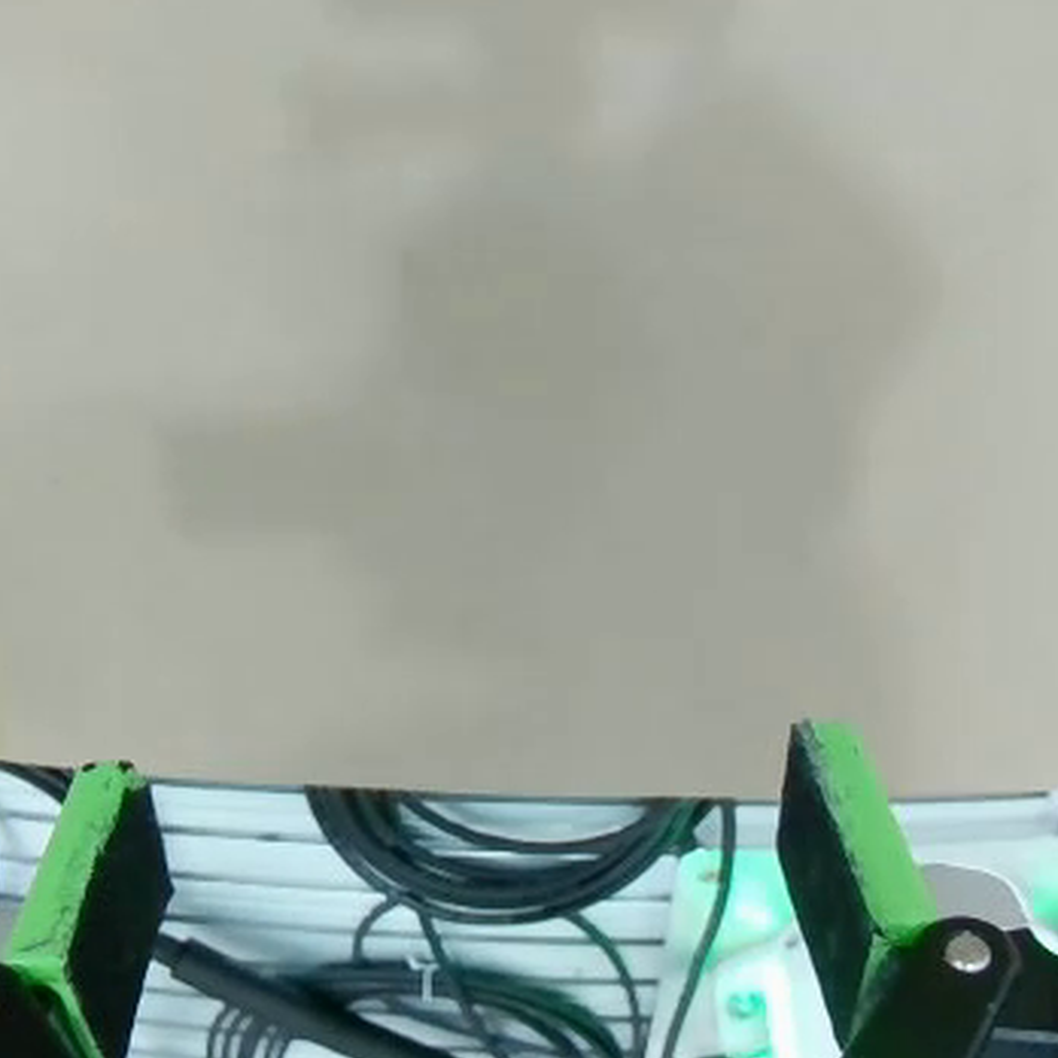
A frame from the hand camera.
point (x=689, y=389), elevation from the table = 0.0 cm
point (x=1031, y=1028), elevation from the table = 17.0 cm
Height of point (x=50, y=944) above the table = 16.3 cm
